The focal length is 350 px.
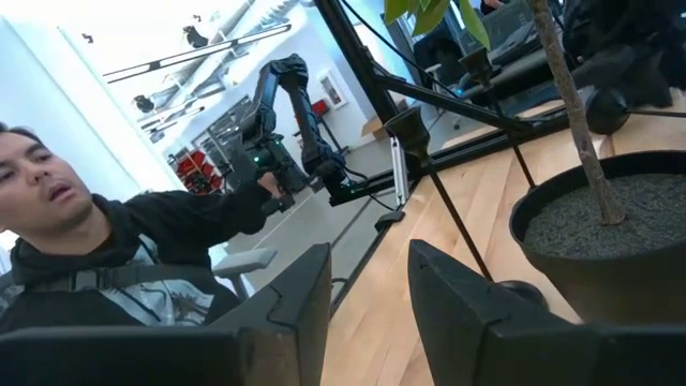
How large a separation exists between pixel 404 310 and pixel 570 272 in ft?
0.747

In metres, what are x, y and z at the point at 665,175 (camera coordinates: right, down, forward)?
(0.222, -0.013, 0.235)

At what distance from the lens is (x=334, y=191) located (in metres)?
0.908

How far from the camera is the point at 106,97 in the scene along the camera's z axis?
2.576 m

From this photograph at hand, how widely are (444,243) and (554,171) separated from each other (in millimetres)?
188

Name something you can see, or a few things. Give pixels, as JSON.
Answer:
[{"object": "person", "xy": [75, 226]}]

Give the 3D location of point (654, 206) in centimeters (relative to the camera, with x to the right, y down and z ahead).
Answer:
(19.9, 0.7, 21.8)

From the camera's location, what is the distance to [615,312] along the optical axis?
0.684 feet

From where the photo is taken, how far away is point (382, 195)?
82.0 cm

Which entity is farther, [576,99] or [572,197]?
[572,197]

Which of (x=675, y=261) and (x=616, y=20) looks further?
(x=616, y=20)

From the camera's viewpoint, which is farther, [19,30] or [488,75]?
[19,30]

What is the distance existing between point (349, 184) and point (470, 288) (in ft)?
2.749

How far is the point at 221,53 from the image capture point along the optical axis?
147.93 inches

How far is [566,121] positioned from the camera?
1.875 ft

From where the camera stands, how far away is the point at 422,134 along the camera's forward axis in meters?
0.267

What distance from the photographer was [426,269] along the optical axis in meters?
0.089

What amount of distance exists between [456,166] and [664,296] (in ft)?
1.741
